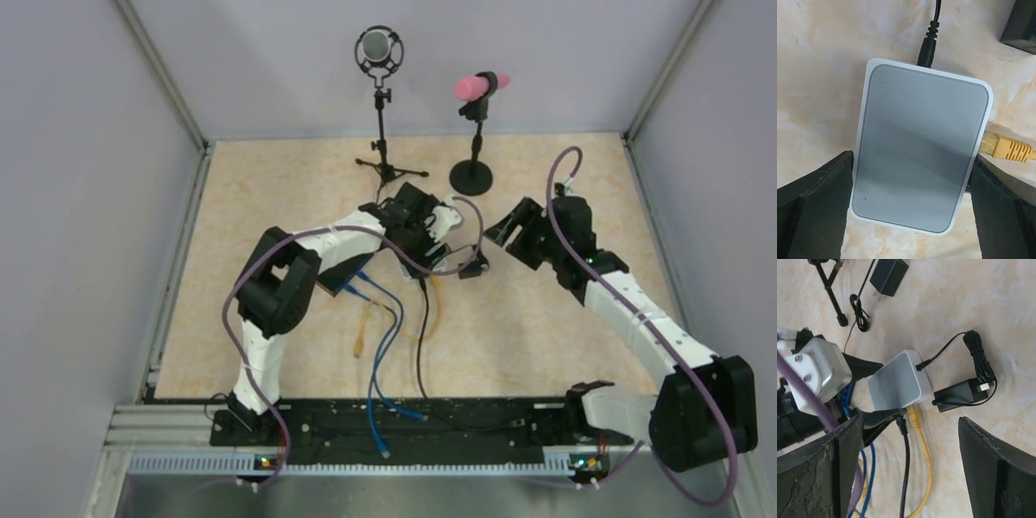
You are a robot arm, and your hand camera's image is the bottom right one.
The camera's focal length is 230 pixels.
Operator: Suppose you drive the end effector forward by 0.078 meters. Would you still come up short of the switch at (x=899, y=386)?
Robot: Yes.
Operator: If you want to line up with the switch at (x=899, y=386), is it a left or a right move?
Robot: Left.
